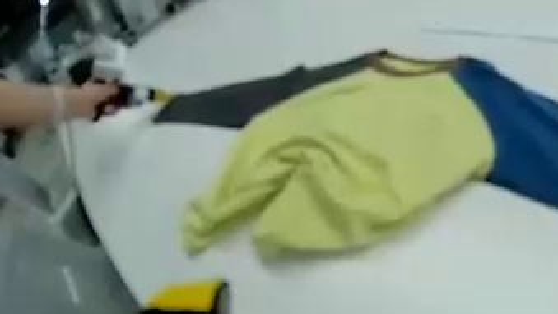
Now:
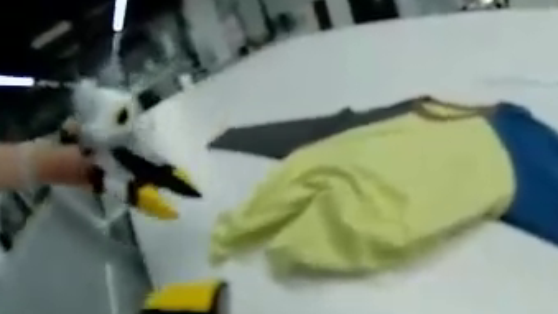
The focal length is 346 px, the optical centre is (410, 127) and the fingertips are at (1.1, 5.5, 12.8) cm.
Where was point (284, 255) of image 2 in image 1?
[272, 241]
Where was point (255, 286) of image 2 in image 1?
[246, 276]
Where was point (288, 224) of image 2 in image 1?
[270, 204]
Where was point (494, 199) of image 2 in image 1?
[477, 162]
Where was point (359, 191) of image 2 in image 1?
[338, 161]
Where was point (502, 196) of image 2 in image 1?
[484, 158]
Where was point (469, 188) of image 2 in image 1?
[450, 151]
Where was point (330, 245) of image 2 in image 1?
[319, 225]
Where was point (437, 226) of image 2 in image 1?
[426, 195]
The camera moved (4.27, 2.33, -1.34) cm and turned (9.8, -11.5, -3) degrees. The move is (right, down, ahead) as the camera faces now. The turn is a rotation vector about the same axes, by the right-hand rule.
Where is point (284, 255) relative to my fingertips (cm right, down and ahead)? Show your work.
In image 1: (272, 241)
Lens distortion: noticeable, but triangulation still works here
Without the rotation = (272, 241) rotated by (-9.8, 11.5, 3) degrees = (334, 296)
Parallax in x = 334 - 284 = 50 px
Pixels from centre = 334 - 410 = -76 px
Depth = (focal length * move right - pixels from centre * move ahead) / parallax = (346 * 4.27 - (-76) * (-1.34)) / 50 = (1477.42 - 101.84) / 50 = 1375.58 / 50 = 27.5 cm
Right of the camera: about -11.1 cm
Down from the camera: about 11.3 cm
From the fingertips = (right, down, depth) - fingertips = (-11.1, 11.3, 27.5) - (1.1, 5.5, 12.8) = (-12.2, 5.8, 14.7) cm
Between the fingers? no
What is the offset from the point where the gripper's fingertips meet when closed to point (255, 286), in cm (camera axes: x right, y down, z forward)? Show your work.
In image 1: (246, 276)
Lens distortion: noticeable, but triangulation still works here
Without the rotation = (246, 276) rotated by (-9.8, 11.5, 3) degrees = (305, 330)
Parallax in x = 305 - 255 = 50 px
Pixels from centre = 305 - 410 = -105 px
Depth = (focal length * move right - pixels from centre * move ahead) / parallax = (346 * 4.27 - (-105) * (-1.34)) / 50 = (1477.42 - 140.7) / 50 = 1336.72 / 50 = 26.7 cm
Right of the camera: about -14.0 cm
Down from the camera: about 14.4 cm
From the fingertips = (right, down, depth) - fingertips = (-14.0, 14.4, 26.7) - (1.1, 5.5, 12.8) = (-15.1, 8.9, 13.9) cm
Between the fingers? no
